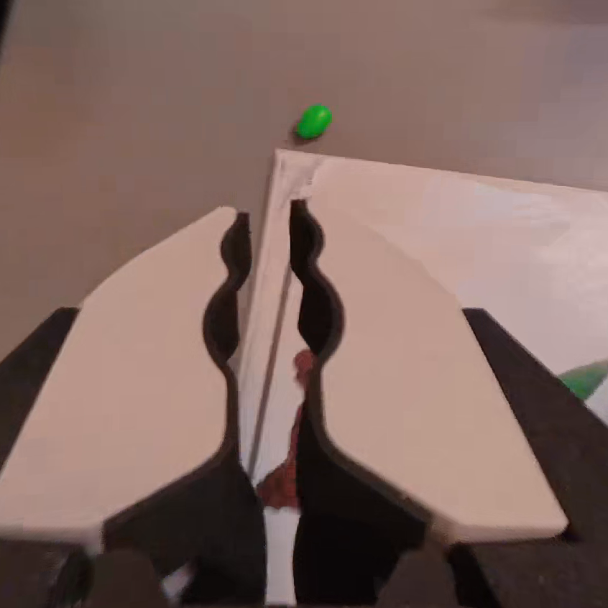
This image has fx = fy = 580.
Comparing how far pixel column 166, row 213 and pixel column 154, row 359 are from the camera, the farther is pixel column 166, row 213.
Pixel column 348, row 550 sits 0.17 meters from the camera.
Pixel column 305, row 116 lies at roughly 0.19 meters from the camera.
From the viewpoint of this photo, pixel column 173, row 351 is 0.09 meters away.
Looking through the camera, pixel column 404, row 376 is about 0.08 meters away.
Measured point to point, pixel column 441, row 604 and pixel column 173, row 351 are 0.05 meters apart.
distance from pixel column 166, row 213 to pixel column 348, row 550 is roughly 0.12 meters
